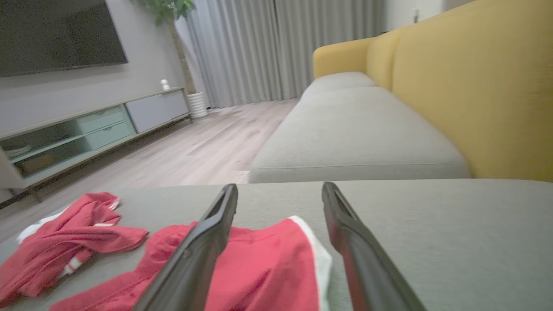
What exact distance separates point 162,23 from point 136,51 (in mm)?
678

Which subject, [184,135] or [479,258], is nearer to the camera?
[479,258]

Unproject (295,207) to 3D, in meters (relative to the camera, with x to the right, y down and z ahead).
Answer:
(0.029, 0.080, 0.321)

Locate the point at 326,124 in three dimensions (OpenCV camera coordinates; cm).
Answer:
(16.5, -10.0, 71.6)

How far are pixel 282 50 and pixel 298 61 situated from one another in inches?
11.80

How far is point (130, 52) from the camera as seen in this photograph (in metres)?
2.56

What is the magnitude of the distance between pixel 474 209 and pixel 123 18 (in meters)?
3.42

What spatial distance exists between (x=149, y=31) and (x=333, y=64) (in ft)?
7.87

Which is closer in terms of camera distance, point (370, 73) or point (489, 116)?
point (489, 116)

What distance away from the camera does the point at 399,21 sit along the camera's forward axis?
2.25m

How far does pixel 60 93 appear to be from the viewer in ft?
6.09

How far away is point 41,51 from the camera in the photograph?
1.67 m

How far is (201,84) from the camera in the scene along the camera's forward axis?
3810mm

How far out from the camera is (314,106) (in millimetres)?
1004

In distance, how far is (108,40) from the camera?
223.0 cm

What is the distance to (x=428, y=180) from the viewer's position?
370 mm

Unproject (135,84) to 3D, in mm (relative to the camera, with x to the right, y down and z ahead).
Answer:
(-1684, -853, 2598)

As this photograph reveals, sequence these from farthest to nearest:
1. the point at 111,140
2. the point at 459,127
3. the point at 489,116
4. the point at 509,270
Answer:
the point at 111,140 > the point at 459,127 > the point at 489,116 > the point at 509,270

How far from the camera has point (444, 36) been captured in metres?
0.68

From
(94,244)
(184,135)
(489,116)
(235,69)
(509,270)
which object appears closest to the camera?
(509,270)

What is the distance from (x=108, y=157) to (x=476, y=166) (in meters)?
2.81

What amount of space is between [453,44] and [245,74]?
11.089 feet

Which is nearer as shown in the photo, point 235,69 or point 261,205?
point 261,205
